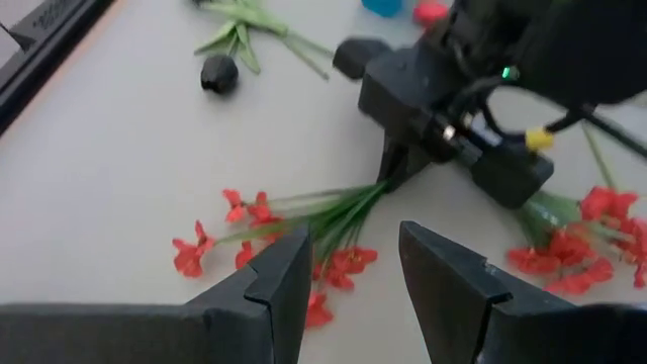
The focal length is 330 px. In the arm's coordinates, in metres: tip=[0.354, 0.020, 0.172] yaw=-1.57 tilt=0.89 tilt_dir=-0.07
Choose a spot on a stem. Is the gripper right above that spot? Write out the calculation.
Stem: pixel (610, 182)
Where the gripper would land: (320, 321)
Gap right in the image ≈ 0.299 m
Gap up in the image ≈ 0.136 m
Image right, in the arm's axes = (cos(yaw), sin(yaw)) = (cos(-1.57), sin(-1.57)) = (0.001, -1.000)
Image up, in the arm's axes = (-sin(yaw), cos(yaw)) = (1.000, 0.001)
Move = gap right · image right + gap up · image up = 0.299 · (0.001, -1.000) + 0.136 · (1.000, 0.001) = (0.136, -0.299) m
Target = tip + move = (0.354, 0.020) + (0.136, -0.299) = (0.490, -0.279) m
Distance to move = √(0.136² + (-0.299)²) = 0.328 m
Lined up (within 0.02 m)? 0.328 ≥ 0.02, so no
